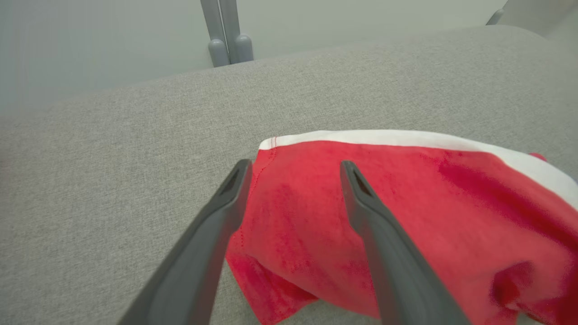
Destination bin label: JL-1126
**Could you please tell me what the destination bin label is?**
JL-1126

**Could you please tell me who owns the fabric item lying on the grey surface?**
I'm sorry, but the photo can't show who owns it.

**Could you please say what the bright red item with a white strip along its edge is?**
A piece of fabric or a garment

**More than 5 centimetres between the camera and the red cloth at pixel (406, 212)? (yes/no)**
Yes.

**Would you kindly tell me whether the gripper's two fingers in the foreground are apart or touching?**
They are apart

**how far away is the spot at pixel (509, 36) from the camera in this shot
Report lengths in centimeters. Spell it out.**
Thirty-eight centimetres.

**closer to camera: the spot at pixel (104, 238) or the spot at pixel (95, 26)?**
The spot at pixel (104, 238).

